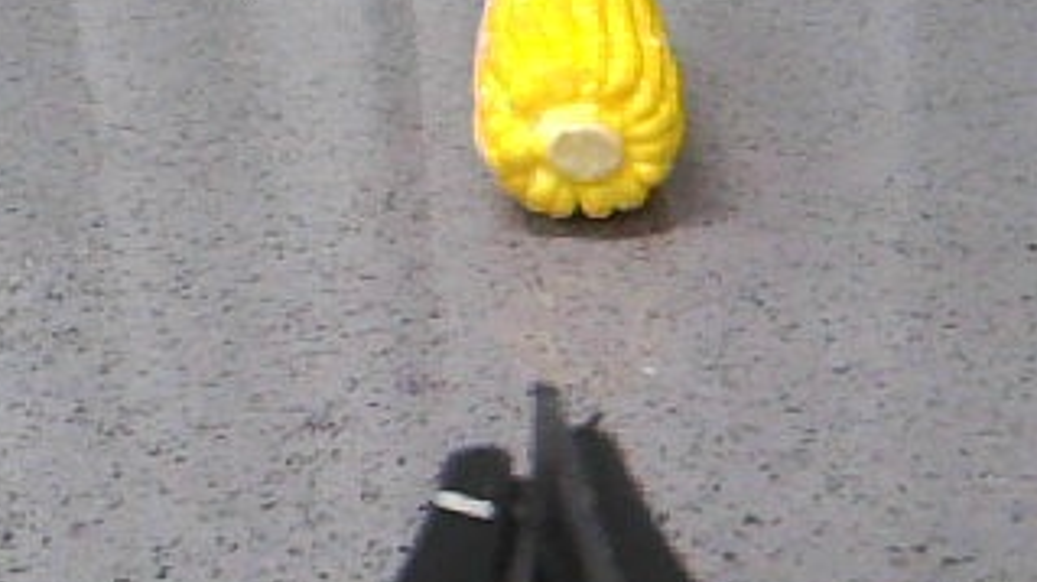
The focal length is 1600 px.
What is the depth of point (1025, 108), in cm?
44.1
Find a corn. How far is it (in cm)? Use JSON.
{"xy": [583, 66], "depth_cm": 36.9}
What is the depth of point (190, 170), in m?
0.425
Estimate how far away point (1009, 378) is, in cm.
31.4
